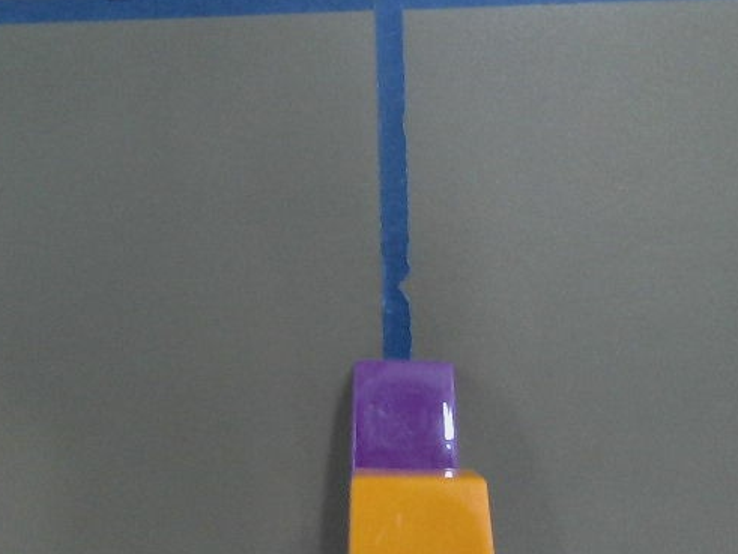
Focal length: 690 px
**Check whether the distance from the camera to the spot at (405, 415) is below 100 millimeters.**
no

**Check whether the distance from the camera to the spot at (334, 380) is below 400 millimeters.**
yes

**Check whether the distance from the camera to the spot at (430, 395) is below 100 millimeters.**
no

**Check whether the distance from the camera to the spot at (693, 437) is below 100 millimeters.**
no

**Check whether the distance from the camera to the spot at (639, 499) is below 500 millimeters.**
yes

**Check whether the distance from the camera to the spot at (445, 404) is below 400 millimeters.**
yes

